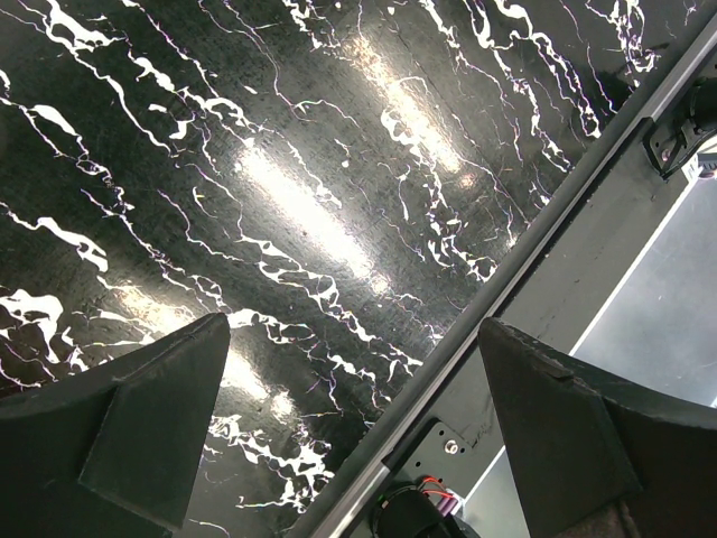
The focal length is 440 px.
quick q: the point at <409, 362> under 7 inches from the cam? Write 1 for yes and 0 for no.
0
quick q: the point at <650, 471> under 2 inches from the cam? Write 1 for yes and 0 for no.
0
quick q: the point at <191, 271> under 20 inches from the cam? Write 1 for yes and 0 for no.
1
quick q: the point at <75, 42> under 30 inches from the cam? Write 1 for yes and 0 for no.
1
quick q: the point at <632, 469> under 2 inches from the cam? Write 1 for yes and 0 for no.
0
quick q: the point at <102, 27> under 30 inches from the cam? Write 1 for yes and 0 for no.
1
